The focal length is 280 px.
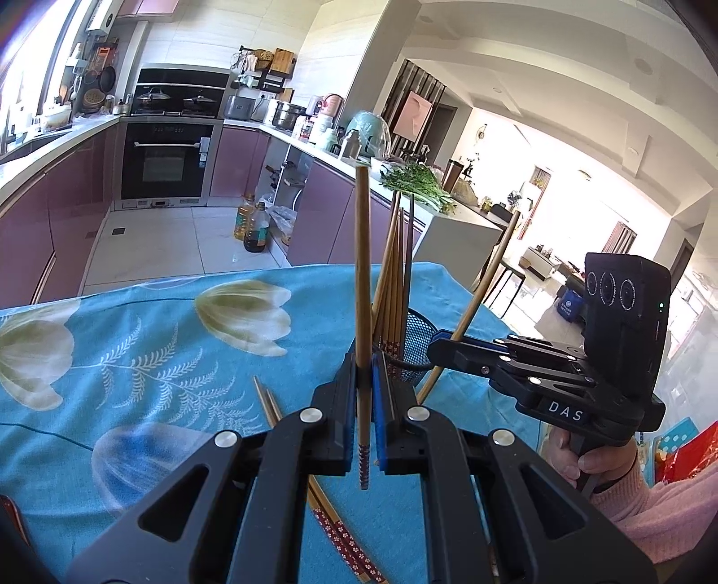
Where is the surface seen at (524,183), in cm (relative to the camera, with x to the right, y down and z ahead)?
(351.4, -230.7, 492.4)

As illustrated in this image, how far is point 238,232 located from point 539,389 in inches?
79.84

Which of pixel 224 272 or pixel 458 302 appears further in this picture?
pixel 224 272

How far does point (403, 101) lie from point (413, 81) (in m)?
0.353

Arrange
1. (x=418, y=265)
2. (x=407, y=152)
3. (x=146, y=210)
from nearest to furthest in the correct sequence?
(x=418, y=265), (x=146, y=210), (x=407, y=152)

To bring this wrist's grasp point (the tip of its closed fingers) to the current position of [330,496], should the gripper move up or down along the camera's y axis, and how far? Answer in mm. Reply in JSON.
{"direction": "down", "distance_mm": 138}

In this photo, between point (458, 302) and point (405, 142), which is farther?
point (405, 142)

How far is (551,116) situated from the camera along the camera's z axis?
2.626 meters

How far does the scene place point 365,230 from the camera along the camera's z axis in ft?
0.354

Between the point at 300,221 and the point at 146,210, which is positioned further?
the point at 146,210

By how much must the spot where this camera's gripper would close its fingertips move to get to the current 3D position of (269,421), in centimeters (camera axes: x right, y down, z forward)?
(-8.5, 8.5, 9.4)

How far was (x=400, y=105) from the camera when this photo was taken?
313.0 cm

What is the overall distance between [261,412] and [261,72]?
2.916 m

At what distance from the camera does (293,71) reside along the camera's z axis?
6.818 feet

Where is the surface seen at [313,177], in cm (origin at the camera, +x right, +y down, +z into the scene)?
(-25.8, -59.5, 135.9)

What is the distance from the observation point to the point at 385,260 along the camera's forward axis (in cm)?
26.5

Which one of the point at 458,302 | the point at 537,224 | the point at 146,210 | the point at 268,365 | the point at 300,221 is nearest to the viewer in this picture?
the point at 268,365

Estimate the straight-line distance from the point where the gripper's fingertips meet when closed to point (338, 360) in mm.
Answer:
200

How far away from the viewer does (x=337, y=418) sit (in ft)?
0.258

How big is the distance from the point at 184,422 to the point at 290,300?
0.219 m

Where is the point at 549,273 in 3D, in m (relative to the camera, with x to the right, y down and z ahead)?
(3.269, -0.302, 4.008)

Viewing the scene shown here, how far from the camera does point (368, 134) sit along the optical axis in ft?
5.148

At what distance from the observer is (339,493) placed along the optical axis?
0.190 metres

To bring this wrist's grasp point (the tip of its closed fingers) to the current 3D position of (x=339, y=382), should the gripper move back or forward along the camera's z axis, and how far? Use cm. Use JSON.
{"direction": "back", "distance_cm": 3.4}

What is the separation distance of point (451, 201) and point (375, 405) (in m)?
0.931

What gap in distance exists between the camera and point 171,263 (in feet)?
4.500

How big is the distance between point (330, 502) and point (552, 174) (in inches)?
248.90
